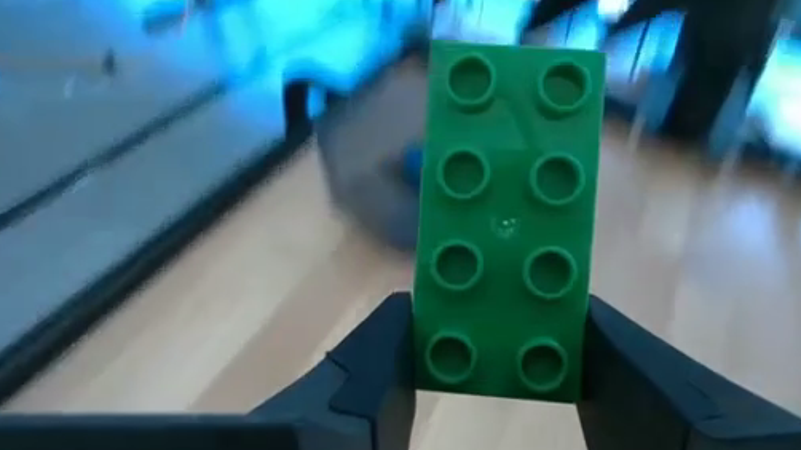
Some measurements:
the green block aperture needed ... 0.030 meters
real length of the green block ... 0.062 meters
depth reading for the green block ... 0.092 meters
